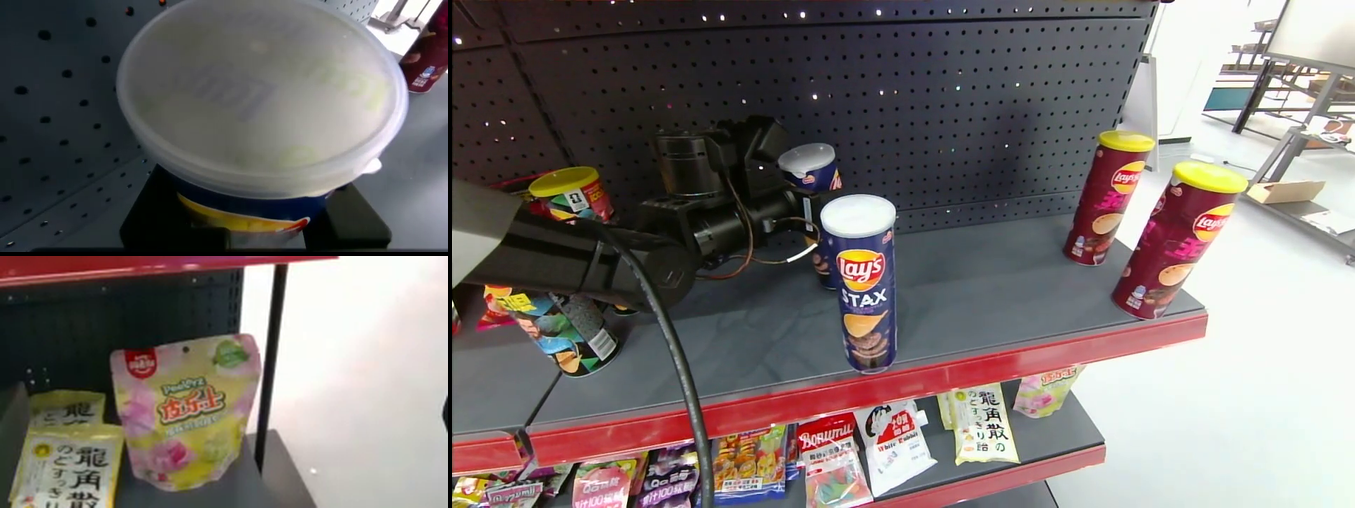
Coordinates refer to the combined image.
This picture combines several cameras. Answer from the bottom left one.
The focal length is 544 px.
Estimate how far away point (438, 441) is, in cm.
150.7
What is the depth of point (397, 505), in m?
1.342
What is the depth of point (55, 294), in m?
0.758
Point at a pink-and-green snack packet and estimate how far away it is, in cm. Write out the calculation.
Location: (181, 413)
Edge pixels: (120, 425), (252, 405)
Apparent size = √((252 - 120)² + (425 - 405)²) = 134 px
Actual size ≈ 16.5 cm
Depth = focal length × actual size / apparent size = 544 × 16.5 / 134 = 67.0 cm
